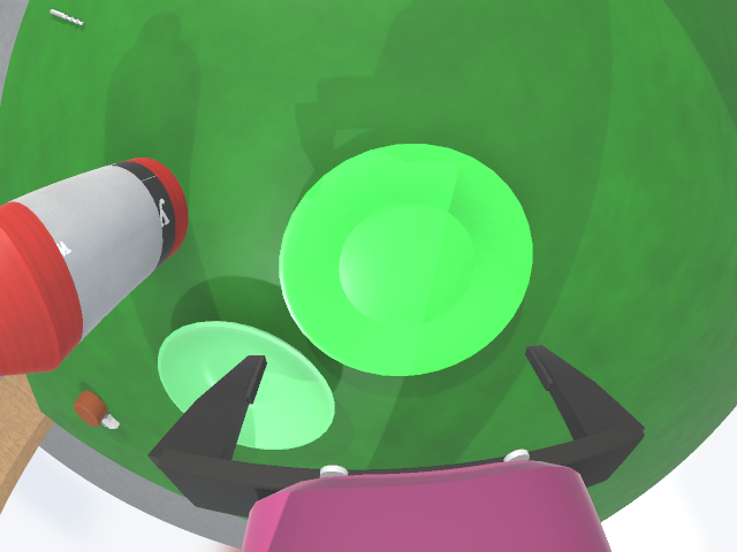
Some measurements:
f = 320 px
* **range the bowl at (280, 396) to the USB stick at (109, 422):** 249 millimetres
* **range the plate at (405, 260) to the spot at (323, 41):** 125 millimetres
* **range the cylinder at (90, 408) to the bottle at (81, 255):** 289 millimetres
* **range the spot at (177, 229) to the spot at (275, 132):** 76 millimetres
* **range the spot at (503, 22) to the spot at (615, 215):** 142 millimetres
